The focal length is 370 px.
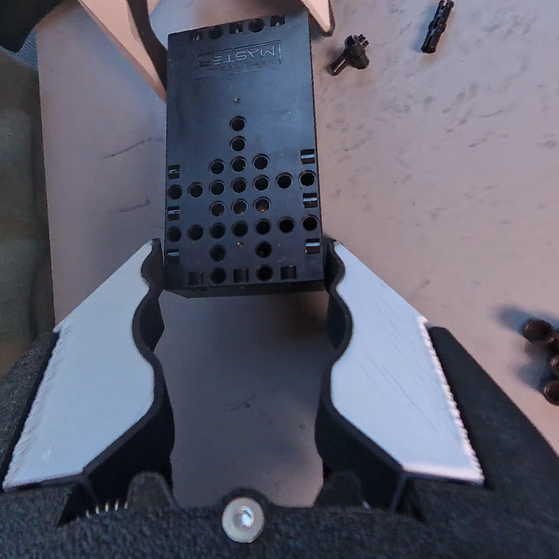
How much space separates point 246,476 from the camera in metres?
0.174

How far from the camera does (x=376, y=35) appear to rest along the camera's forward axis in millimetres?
151

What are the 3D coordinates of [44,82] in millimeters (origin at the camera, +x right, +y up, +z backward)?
(-179, 149, -265)

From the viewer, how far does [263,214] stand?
0.429 feet

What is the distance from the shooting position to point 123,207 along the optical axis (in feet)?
0.723

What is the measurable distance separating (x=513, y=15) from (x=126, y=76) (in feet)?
0.650

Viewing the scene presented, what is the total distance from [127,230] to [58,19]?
0.591 feet

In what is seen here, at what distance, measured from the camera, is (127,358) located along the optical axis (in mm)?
80

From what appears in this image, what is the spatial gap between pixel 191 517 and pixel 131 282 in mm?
69

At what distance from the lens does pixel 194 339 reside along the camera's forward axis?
191 millimetres

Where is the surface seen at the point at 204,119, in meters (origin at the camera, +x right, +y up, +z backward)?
(-0.030, 0.061, -0.140)

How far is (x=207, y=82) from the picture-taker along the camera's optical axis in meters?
0.142

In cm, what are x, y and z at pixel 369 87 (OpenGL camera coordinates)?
(3.4, 7.6, -15.2)

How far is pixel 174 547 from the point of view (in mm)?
48

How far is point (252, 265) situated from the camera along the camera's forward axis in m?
0.127
